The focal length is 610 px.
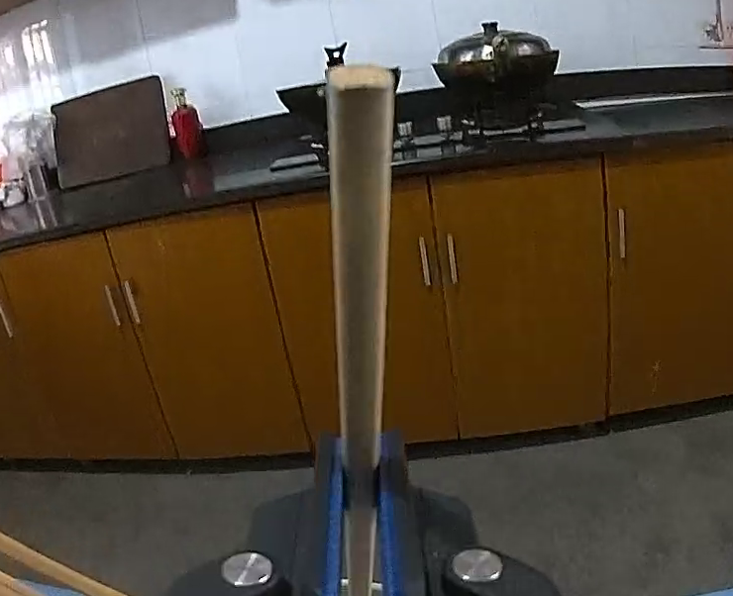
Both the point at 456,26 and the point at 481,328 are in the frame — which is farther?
the point at 456,26

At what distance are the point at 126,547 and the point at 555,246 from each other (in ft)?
4.13

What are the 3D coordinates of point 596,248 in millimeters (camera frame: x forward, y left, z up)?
(1275, -508, 108)

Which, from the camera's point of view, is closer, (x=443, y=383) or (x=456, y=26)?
(x=443, y=383)

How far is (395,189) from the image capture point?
1.27 m

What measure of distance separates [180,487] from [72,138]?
1.16 meters

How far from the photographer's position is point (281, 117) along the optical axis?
69.68 inches

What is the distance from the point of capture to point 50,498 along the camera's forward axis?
1.57 m

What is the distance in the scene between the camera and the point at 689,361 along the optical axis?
1363 millimetres

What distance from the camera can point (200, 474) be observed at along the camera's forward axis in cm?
161.6

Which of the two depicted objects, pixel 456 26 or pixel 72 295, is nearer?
pixel 72 295

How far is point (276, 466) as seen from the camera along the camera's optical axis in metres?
1.61

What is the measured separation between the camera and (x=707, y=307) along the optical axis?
4.266ft

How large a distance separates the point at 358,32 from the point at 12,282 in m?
1.20

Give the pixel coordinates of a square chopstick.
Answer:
(359, 289)

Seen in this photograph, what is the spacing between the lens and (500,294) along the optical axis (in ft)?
4.38

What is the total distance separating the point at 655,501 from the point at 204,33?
1.78 m

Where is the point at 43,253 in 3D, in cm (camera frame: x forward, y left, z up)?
(138.1, 81.5, 11.2)
